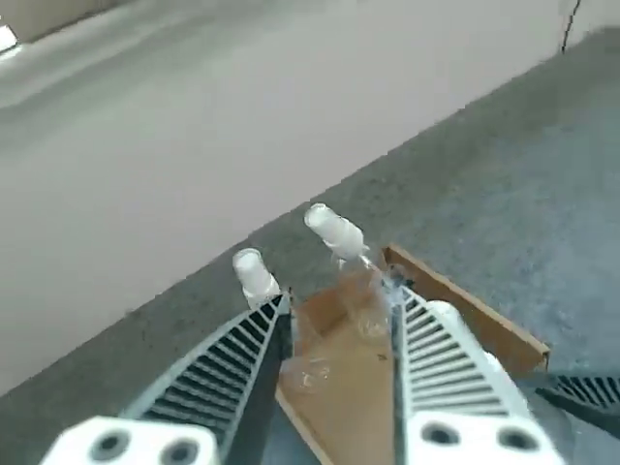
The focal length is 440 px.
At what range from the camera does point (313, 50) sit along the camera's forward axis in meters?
0.444

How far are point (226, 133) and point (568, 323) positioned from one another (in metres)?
0.338

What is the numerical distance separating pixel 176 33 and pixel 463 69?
13.77 inches

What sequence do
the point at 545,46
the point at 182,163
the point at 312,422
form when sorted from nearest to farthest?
1. the point at 312,422
2. the point at 182,163
3. the point at 545,46

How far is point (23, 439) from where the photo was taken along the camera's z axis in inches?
15.64

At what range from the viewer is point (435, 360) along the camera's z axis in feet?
0.311

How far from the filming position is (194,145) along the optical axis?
0.429 meters

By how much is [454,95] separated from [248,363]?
539mm

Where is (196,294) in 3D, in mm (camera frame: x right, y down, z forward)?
(-119, 68, 463)

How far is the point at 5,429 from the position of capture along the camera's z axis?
0.412 meters

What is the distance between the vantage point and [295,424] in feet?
0.926

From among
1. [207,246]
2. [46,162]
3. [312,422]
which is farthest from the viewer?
[207,246]

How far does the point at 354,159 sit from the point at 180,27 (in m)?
0.239

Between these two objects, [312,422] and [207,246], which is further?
[207,246]

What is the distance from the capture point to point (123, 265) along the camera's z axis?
0.449 m

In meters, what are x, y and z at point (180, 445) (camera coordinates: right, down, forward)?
(-0.021, 0.035, 0.073)

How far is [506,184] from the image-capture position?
43.8 centimetres

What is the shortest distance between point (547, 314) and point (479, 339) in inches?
2.19

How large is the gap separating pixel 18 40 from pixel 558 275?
0.441m

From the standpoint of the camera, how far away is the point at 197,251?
0.481 m

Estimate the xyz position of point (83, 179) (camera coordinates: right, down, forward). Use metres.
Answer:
(-0.203, -0.046, 0.396)

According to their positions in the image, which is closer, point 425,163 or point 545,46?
point 425,163

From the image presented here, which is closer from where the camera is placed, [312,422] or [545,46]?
[312,422]
